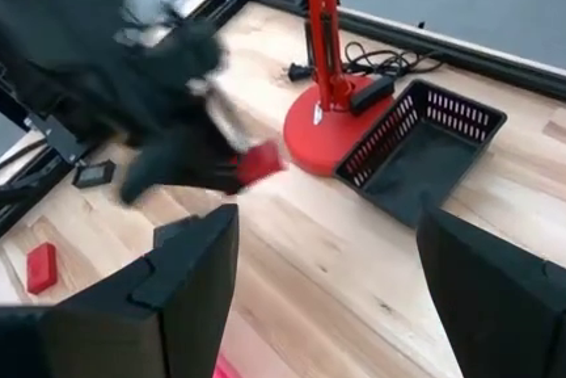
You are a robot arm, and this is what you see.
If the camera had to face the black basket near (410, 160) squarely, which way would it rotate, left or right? right
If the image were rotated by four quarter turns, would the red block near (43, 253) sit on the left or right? left
